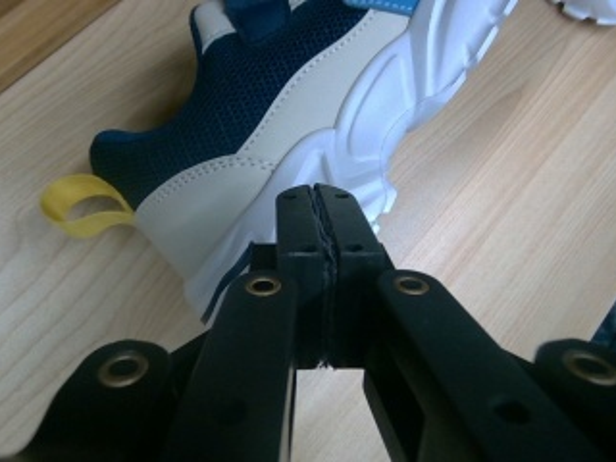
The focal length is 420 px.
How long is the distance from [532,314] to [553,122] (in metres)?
0.115

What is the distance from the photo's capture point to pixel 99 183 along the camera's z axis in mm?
155

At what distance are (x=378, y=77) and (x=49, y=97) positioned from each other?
0.152m

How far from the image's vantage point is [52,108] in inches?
7.39

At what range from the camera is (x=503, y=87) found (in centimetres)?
25.0

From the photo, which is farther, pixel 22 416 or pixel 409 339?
pixel 22 416

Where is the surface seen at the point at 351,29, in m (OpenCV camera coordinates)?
(0.014, -0.067, 0.140)

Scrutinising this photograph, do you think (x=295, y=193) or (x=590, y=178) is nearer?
(x=295, y=193)

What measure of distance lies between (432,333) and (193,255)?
0.330ft

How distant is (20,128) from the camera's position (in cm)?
18.3

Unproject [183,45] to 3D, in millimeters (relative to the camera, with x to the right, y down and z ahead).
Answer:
(-63, -94, 207)

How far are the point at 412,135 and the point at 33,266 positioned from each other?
0.651ft

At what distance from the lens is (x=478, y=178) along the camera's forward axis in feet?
0.780

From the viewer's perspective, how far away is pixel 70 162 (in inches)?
7.34

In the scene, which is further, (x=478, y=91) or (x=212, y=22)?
(x=478, y=91)

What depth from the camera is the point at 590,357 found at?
0.064 meters

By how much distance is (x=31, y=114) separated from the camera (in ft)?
0.607
